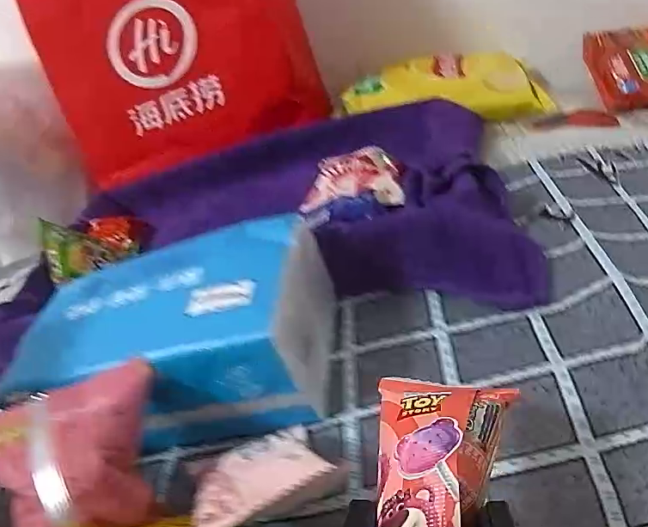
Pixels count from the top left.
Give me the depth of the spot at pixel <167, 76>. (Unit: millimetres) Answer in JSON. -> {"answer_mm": 441}
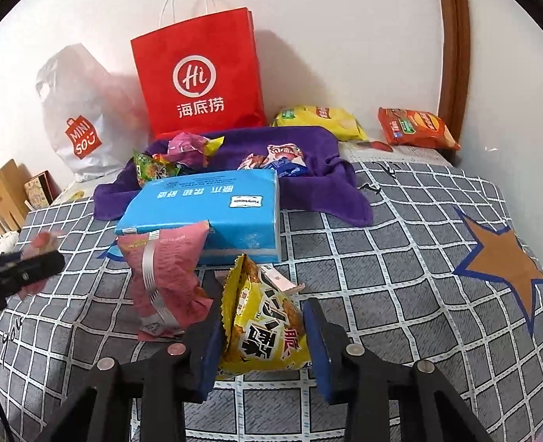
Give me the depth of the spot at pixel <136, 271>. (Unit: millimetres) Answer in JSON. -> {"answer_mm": 154}
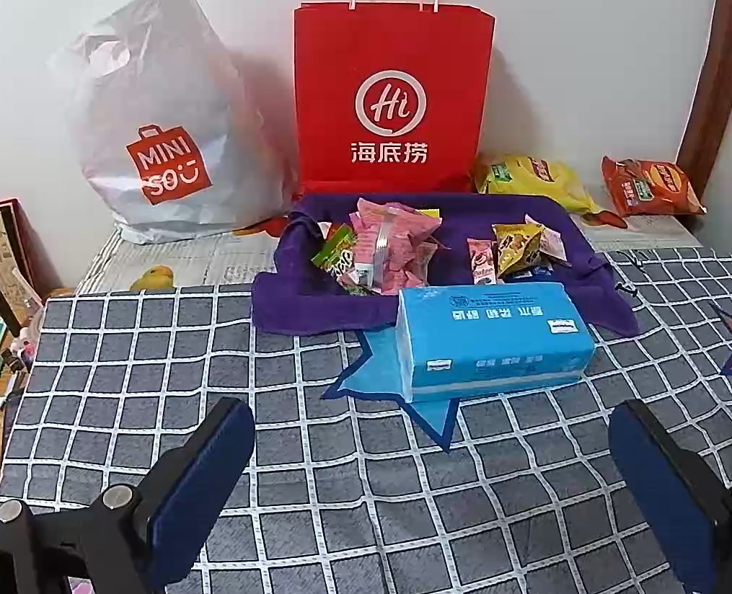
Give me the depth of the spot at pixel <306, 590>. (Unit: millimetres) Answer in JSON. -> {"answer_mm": 244}
